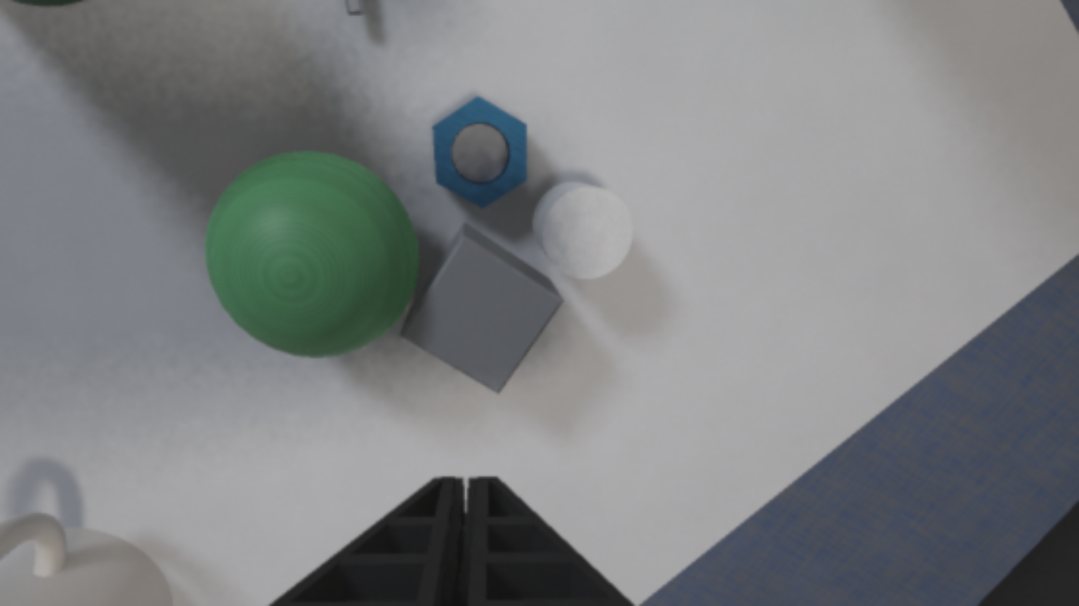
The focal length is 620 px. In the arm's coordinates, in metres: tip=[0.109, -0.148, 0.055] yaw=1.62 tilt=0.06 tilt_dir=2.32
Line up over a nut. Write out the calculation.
Nut: pixel (516, 151)
Going straight down, the gripper lands at: (467, 333)
Gap right in the image ~ 0.018 m
Gap up in the image ~ 0.059 m
Image right, in the arm's axes = (cos(yaw), sin(yaw)) = (cos(1.62), sin(1.62)) = (-0.049, 0.999)
Image up, in the arm's axes = (-sin(yaw), cos(yaw)) = (-0.999, -0.049)
Move = gap right * image right + gap up * image up = 0.018 * (-0.049, 0.999) + 0.059 * (-0.999, -0.049) = (-0.060, 0.015) m
Goal = tip + move = (0.109, -0.148) + (-0.060, 0.015) = (0.049, -0.133) m
Length of the move = sqrt((-0.060)**2 + 0.015**2) = 0.062 m
Lined up before moving (within 0.02 m)? 0.062 >= 0.02, so no
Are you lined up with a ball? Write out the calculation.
Ball: pixel (312, 254)
Going straight down, the gripper lands at: (467, 333)
Gap right in the image ~ -0.043 m
Gap up in the image ~ 0.031 m
Image right, in the arm's axes = (cos(yaw), sin(yaw)) = (cos(1.62), sin(1.62)) = (-0.049, 0.999)
Image up, in the arm's axes = (-sin(yaw), cos(yaw)) = (-0.999, -0.049)
Move = gap right * image right + gap up * image up = -0.043 * (-0.049, 0.999) + 0.031 * (-0.999, -0.049) = (-0.029, -0.044) m
Goal = tip + move = (0.109, -0.148) + (-0.029, -0.044) = (0.080, -0.192) m
Length of the move = sqrt((-0.029)**2 + (-0.044)**2) = 0.053 m
Lined up (within 0.02 m)? 0.053 >= 0.02, so no
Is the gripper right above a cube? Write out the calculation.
Cube: pixel (481, 308)
Going straight down, the gripper lands at: (467, 333)
Gap right in the image ~ 0.004 m
Gap up in the image ~ 0.009 m
Image right, in the arm's axes = (cos(yaw), sin(yaw)) = (cos(1.62), sin(1.62)) = (-0.049, 0.999)
Image up, in the arm's axes = (-sin(yaw), cos(yaw)) = (-0.999, -0.049)
Move = gap right * image right + gap up * image up = 0.004 * (-0.049, 0.999) + 0.009 * (-0.999, -0.049) = (-0.009, 0.004) m
Goal = tip + move = (0.109, -0.148) + (-0.009, 0.004) = (0.100, -0.144) m
Length of the move = sqrt((-0.009)**2 + 0.004**2) = 0.010 m
Lined up (within 0.02 m)? 0.010 < 0.02, so yes
